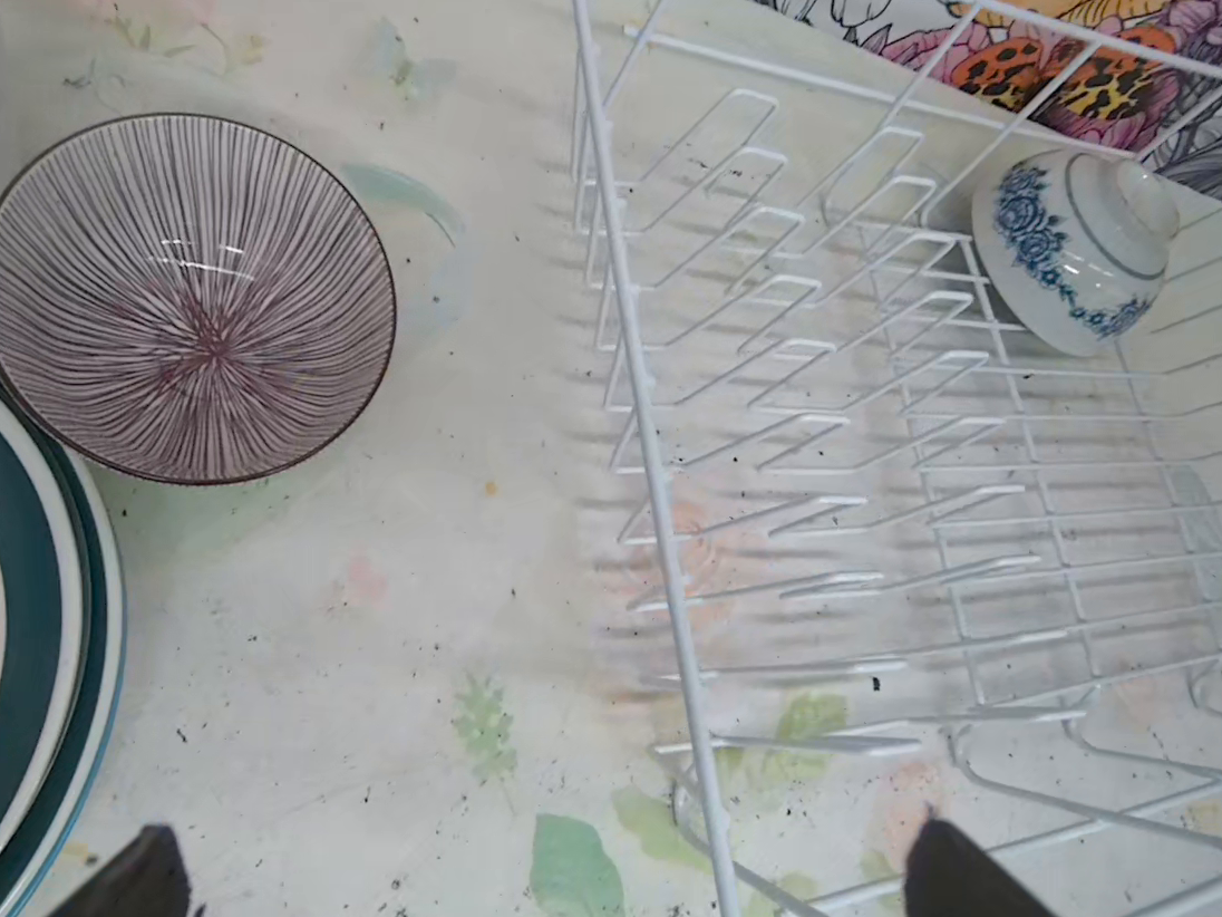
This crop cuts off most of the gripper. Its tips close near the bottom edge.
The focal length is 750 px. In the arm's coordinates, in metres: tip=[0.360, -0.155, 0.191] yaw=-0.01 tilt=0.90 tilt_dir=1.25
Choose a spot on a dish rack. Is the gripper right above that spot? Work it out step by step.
Dish rack: pixel (956, 494)
Going straight down, the gripper lands at: (348, 807)
Gap right in the image ≈ 0.301 m
Gap up in the image ≈ 0.133 m
Image right, in the arm's axes = (cos(yaw), sin(yaw)) = (cos(-0.01), sin(-0.01)) = (1.000, -0.010)
Image up, in the arm's axes = (-sin(yaw), cos(yaw)) = (0.010, 1.000)
Move = gap right × image right + gap up × image up = 0.301 × (1.000, -0.010) + 0.133 × (0.010, 1.000) = (0.302, 0.130) m
Target = tip + move = (0.360, -0.155) + (0.302, 0.130) = (0.662, -0.025) m
Distance to move = √(0.302² + 0.130²) = 0.329 m
Lined up (within 0.02 m)? 0.329 ≥ 0.02, so no
